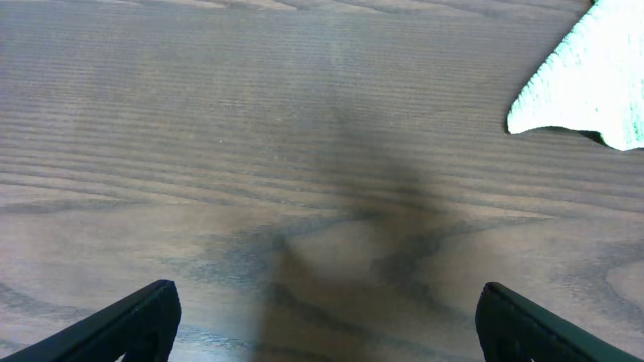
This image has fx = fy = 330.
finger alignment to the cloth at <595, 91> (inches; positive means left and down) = [-7.9, -1.1]
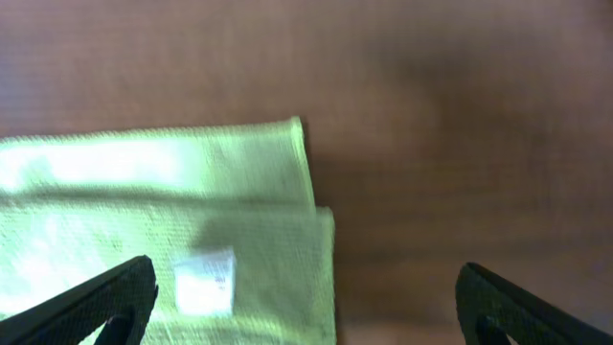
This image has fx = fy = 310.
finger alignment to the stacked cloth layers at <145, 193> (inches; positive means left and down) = [+3.0, +0.0]
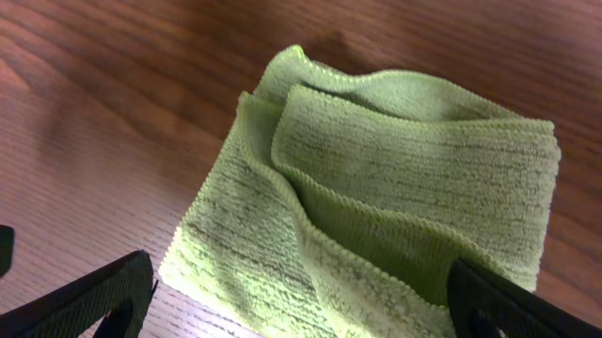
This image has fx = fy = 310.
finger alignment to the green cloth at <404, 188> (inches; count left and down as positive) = [-1.9, -0.2]
